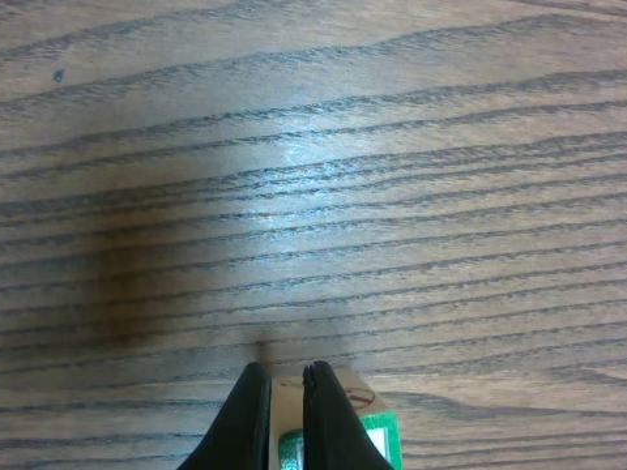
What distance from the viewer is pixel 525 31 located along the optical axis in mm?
142

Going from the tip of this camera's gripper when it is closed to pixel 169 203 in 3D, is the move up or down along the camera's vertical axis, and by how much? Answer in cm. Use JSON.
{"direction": "up", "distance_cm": 4.3}

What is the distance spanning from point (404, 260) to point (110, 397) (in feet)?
0.311

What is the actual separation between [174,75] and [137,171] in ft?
0.094

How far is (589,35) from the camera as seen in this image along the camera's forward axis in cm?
14.9

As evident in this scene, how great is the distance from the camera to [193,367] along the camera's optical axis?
0.390ft

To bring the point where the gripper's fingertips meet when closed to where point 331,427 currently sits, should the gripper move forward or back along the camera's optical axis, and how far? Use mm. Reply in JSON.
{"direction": "back", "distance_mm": 29}

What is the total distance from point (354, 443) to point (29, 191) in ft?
0.331

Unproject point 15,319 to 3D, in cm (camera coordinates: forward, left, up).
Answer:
(10.6, 7.9, -2.2)

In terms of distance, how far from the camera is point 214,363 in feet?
0.395

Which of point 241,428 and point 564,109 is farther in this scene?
point 564,109

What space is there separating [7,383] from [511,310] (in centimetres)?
15.3

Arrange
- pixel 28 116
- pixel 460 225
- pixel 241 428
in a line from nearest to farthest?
pixel 241 428 < pixel 28 116 < pixel 460 225

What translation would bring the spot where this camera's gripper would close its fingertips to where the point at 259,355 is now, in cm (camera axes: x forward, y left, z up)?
(2.9, 0.8, -0.1)

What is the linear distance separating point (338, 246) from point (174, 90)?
0.212 feet

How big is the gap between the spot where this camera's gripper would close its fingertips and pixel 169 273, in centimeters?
4.5

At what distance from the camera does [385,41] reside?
5.12 inches

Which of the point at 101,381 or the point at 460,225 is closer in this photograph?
the point at 101,381

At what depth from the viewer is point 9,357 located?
0.348ft

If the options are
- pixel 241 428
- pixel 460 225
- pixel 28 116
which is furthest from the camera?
pixel 460 225

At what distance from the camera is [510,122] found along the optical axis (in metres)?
0.142

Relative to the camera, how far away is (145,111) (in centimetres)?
11.3

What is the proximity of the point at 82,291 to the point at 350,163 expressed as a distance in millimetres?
84

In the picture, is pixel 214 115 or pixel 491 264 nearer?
pixel 214 115

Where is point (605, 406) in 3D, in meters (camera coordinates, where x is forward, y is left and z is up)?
(0.158, -0.104, -0.061)

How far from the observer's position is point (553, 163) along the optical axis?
147mm

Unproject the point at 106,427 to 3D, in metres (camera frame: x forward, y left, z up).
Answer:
(0.113, 0.058, -0.054)
